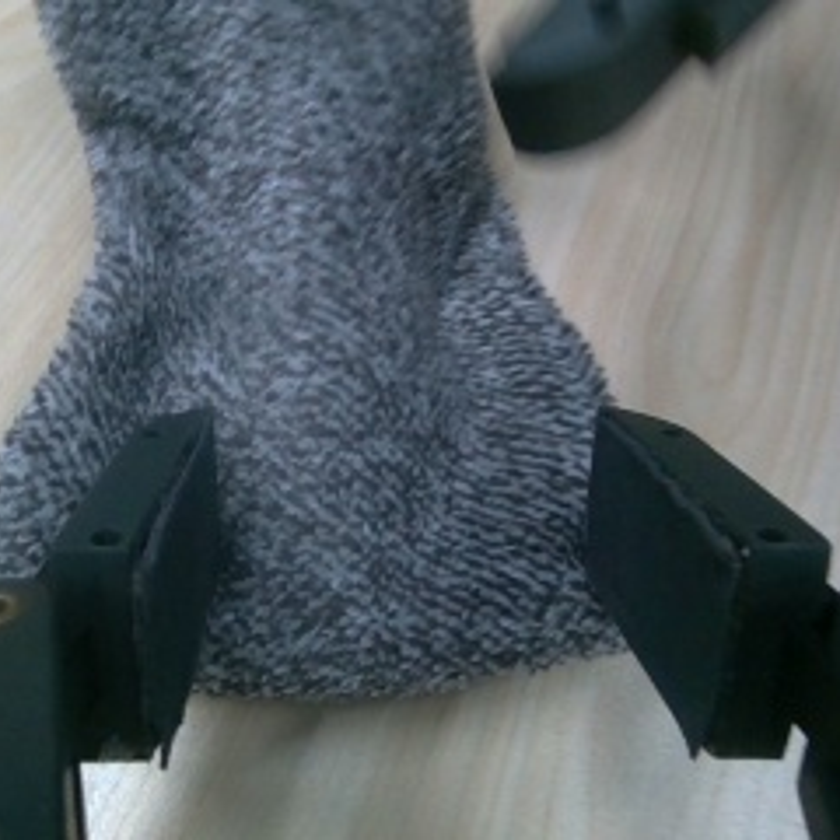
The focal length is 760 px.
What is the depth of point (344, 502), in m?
0.098
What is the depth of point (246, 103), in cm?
12.1
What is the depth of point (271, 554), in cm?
9.7
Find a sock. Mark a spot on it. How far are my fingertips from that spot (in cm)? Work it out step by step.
Where the fingertips would meet: pixel (397, 470), depth ≈ 11.4 cm
Sock: pixel (327, 316), depth ≈ 10.4 cm
Ahead = object depth - fingertip depth = 10.4 - 11.4 = -1.0 cm
Right of the fingertips ≈ -1.0 cm
Down from the fingertips ≈ -2.2 cm
Straight-line distance = √(ahead² + right² + down²) = √((-1.0)² + (-1.0)² + (-2.2)²) = 2.6 cm
